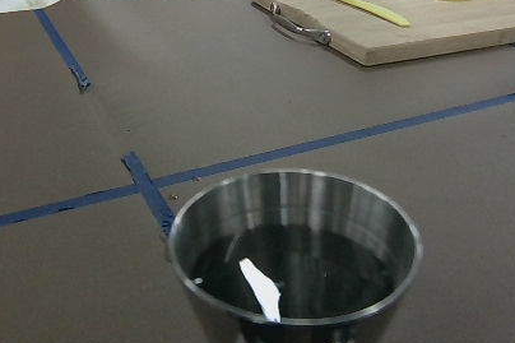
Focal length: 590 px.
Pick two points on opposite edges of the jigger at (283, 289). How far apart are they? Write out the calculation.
Actual size: about 6.0 cm
Edge pixels: (185, 289), (404, 289)
Apparent size = 404 - 185 = 219 px
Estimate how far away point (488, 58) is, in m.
0.548
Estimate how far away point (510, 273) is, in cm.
28.2
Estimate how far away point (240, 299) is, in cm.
18.1
